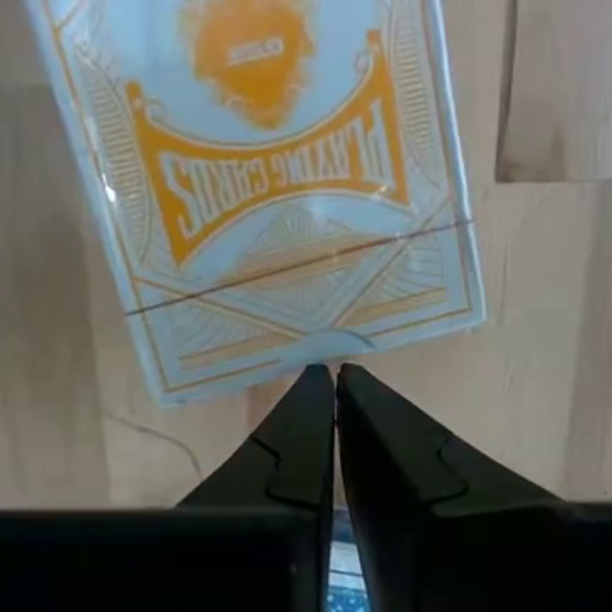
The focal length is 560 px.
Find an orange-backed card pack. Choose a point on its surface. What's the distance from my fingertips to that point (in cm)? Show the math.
Where the fingertips would meet: pixel (345, 399), depth ≈ 10.9 cm
Orange-backed card pack: pixel (259, 109), depth ≈ 9.6 cm
Forward = object depth − fingertip depth = 9.6 − 10.9 = -1.3 cm
Right of the fingertips ≈ -1.6 cm
Down from the fingertips ≈ -5.2 cm
Total distance = √(forward² + right² + down²) = √((-1.3)² + (-1.6)² + (-5.2)²) = 5.6 cm
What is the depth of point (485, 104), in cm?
12.5
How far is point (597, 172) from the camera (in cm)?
13.4
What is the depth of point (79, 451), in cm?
13.3
